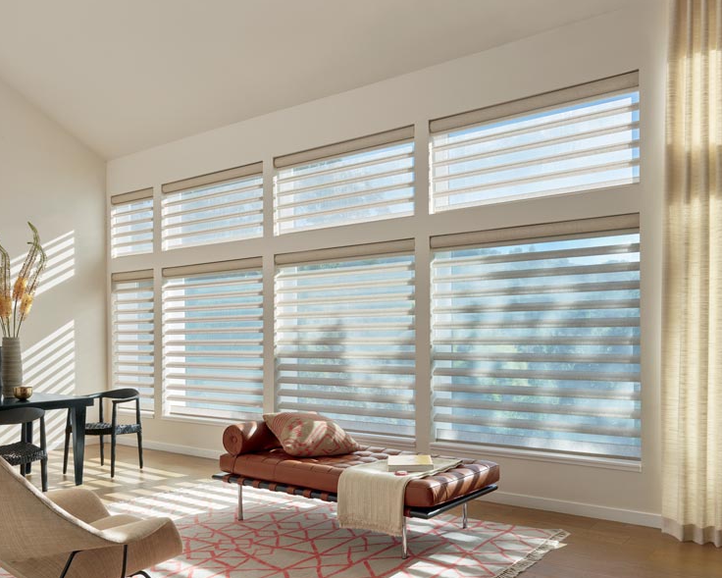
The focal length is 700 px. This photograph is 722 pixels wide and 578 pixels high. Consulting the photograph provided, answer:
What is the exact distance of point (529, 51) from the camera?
16.8ft

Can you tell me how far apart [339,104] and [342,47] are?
0.61m

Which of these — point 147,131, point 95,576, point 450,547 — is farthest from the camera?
point 147,131

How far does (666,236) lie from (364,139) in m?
2.71

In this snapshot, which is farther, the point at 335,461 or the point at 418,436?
the point at 418,436

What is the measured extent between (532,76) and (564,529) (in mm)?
3149

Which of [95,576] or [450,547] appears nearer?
[95,576]

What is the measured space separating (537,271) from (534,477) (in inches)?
58.5

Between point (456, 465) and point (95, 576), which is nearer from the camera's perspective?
point (95, 576)

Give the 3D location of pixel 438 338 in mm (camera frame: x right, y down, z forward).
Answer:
(622, 391, 5577)

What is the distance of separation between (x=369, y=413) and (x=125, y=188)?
4217 millimetres

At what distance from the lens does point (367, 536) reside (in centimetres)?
433

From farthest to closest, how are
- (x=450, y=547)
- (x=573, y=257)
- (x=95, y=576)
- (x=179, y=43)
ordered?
1. (x=179, y=43)
2. (x=573, y=257)
3. (x=450, y=547)
4. (x=95, y=576)

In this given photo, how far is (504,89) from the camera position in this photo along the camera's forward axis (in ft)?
17.2

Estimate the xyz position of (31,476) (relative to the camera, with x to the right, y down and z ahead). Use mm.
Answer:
(-2922, 1664, 6218)

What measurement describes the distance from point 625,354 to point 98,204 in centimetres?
622

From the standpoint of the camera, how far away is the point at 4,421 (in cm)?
514

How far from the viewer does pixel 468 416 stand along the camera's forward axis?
17.7 ft

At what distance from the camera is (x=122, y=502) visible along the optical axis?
5247mm

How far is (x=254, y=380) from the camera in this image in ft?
22.4

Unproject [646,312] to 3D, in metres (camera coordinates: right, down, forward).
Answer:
(1.87, 0.15, 4.58)

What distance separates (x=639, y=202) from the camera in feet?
15.2

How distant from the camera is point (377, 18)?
209 inches
